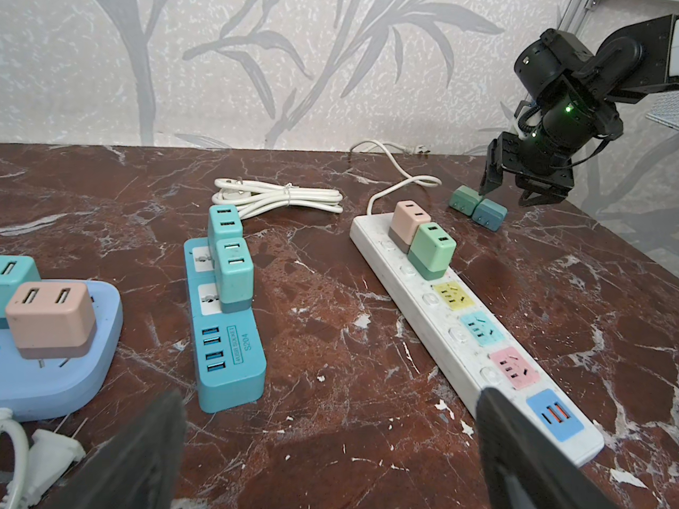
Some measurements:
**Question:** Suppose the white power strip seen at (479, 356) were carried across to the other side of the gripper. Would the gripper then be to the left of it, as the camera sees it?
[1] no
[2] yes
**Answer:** [1] no

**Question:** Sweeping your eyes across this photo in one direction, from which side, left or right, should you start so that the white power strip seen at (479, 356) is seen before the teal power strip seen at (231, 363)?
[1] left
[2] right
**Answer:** [2] right

